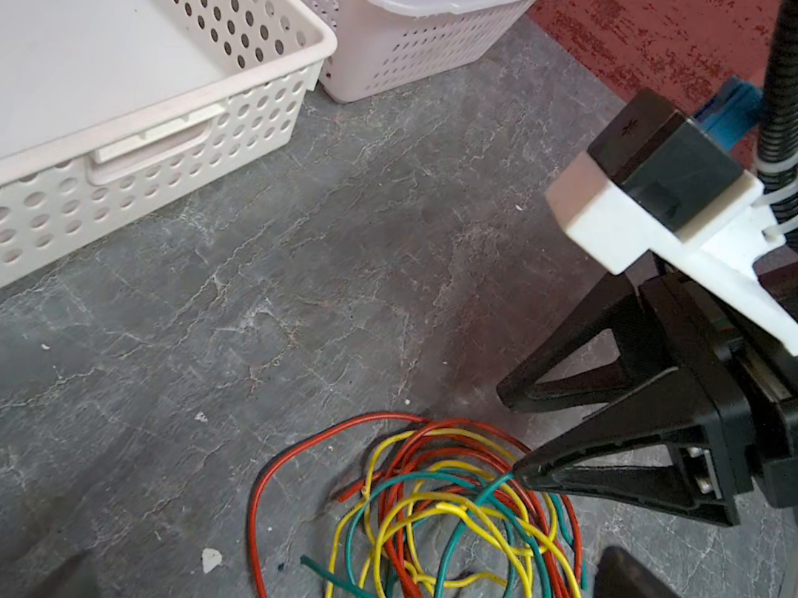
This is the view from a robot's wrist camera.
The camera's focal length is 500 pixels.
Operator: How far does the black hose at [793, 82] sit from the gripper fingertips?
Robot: 0.149 metres
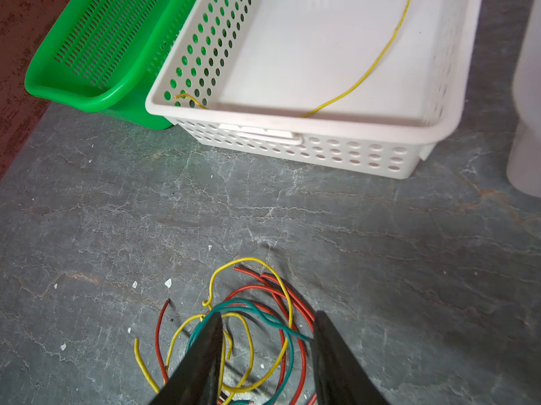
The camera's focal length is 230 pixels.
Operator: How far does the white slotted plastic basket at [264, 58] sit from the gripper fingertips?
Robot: 0.305 metres
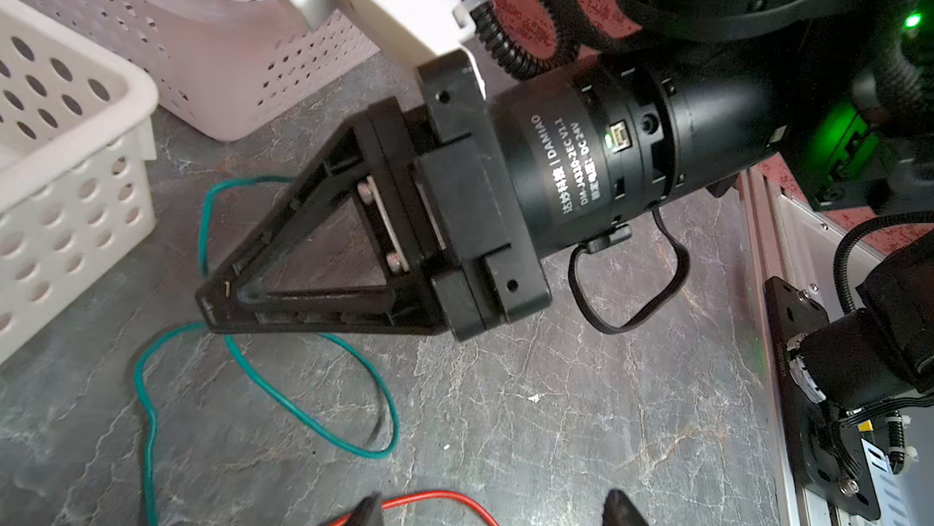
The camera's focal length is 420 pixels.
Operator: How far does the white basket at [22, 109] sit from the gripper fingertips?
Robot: 0.258 metres
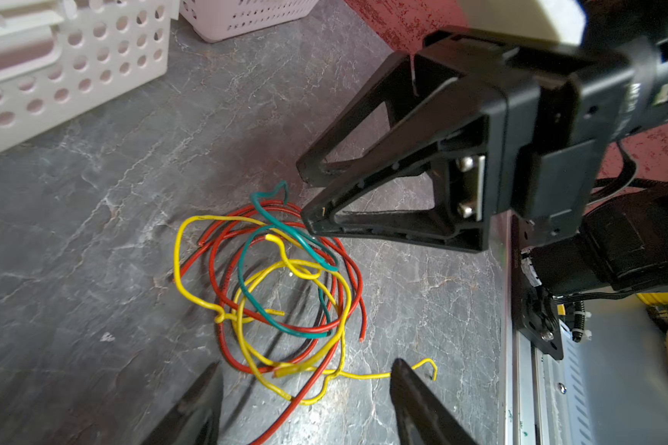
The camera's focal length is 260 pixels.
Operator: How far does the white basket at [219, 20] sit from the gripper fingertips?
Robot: 0.281 metres
